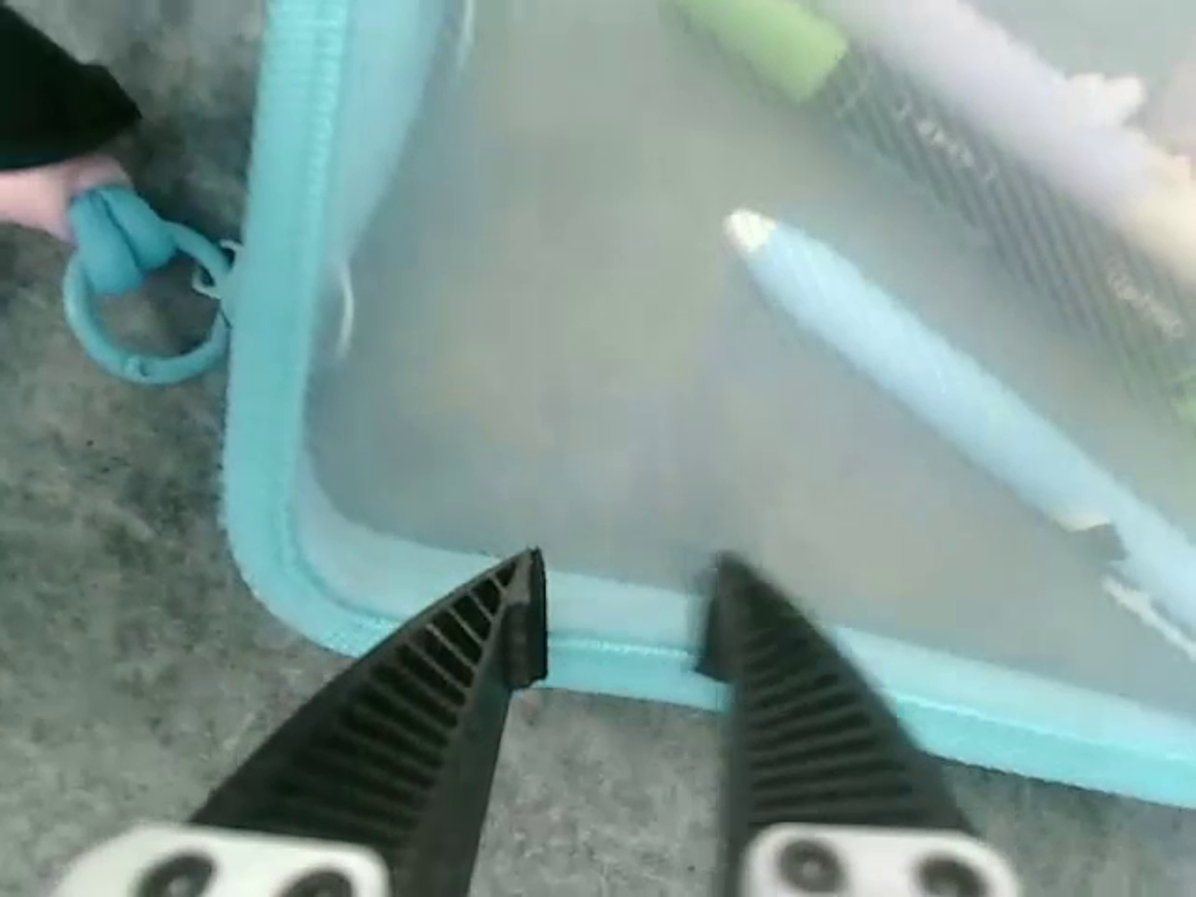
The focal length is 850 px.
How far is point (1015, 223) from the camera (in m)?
0.138
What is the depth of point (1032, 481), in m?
0.143
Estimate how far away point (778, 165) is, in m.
0.135
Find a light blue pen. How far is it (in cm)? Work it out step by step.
Position in the image: (937, 402)
Endpoints: (949, 441), (997, 378)
Size in pixels = sqrt((997 - 949)^2 + (441 - 378)^2) = 79 px
Physical size: about 1.3 cm
Distance from the camera = focal length * physical size / size in pixels = 850 * 1.3 / 79 = 14.0 cm
